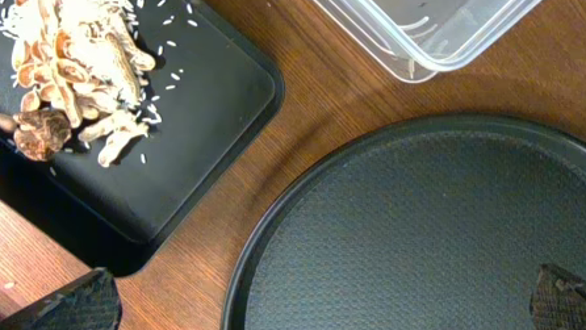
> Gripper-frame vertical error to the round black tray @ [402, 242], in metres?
Down by 0.146 meters
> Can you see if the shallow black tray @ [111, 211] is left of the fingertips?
Yes
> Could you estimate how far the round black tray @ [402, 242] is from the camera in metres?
Around 0.333 meters
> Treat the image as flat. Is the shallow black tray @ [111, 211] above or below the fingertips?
Above
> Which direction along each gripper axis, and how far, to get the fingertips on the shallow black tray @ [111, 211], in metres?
Left by 0.166 meters, down by 0.118 meters, forward by 0.194 meters
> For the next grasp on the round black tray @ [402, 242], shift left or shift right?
Right
